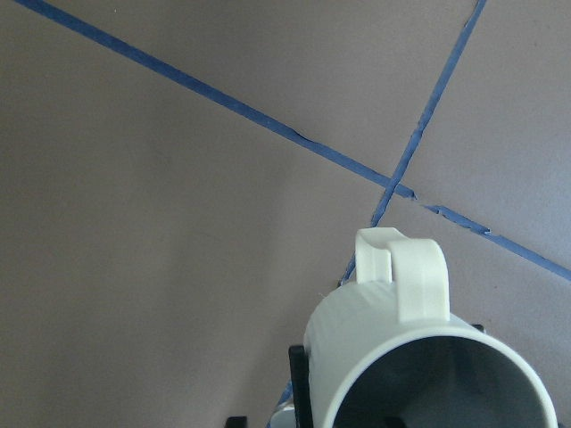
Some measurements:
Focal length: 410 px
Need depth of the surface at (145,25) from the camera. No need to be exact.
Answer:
33 cm.
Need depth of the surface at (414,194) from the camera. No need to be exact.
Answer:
41 cm.
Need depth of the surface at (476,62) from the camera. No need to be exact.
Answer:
40 cm.
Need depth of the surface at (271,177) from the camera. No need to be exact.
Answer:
38 cm.
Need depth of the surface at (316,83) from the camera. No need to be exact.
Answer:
37 cm.
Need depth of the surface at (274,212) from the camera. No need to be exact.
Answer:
38 cm.
